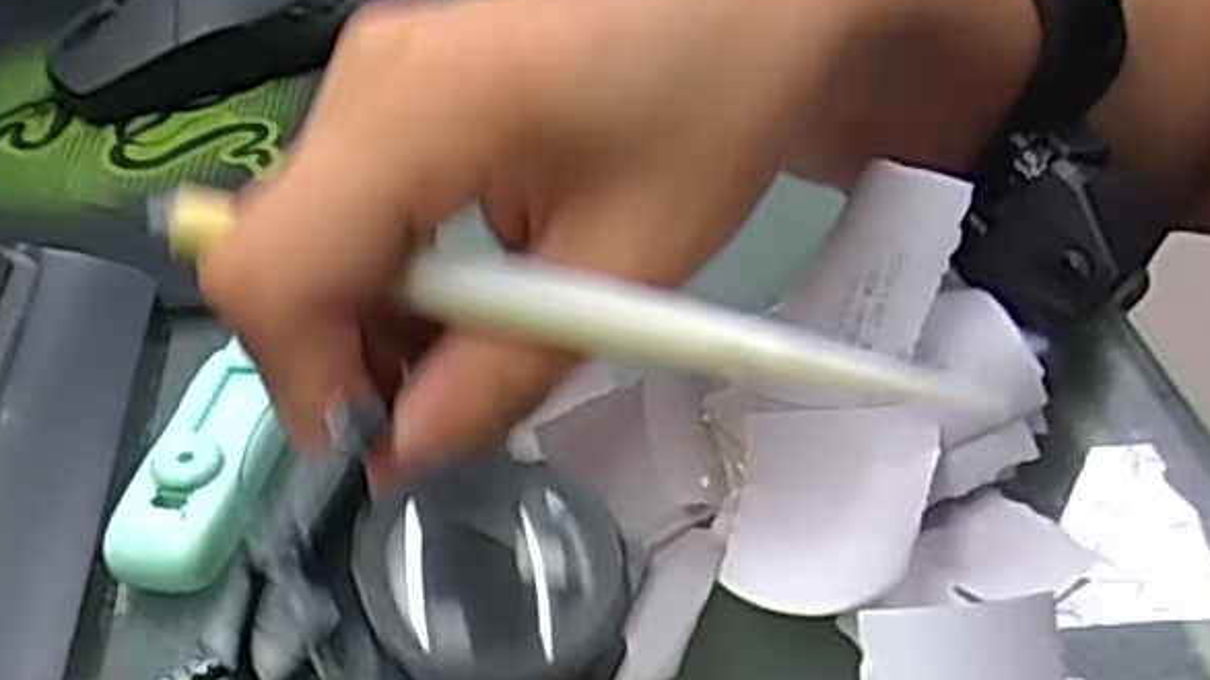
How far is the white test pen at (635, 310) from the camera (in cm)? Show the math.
Edge pixels: (149, 216), (1021, 409)
Actual size across the line of sight: about 14.2 cm
Size in the image = sqrt((1021 - 149)^2 + (409 - 216)^2) = 893 px
Focal length: about 1240 px
Depth = focal length * actual size / size in the image = 1240 * 14.2 / 893 = 19.7 cm
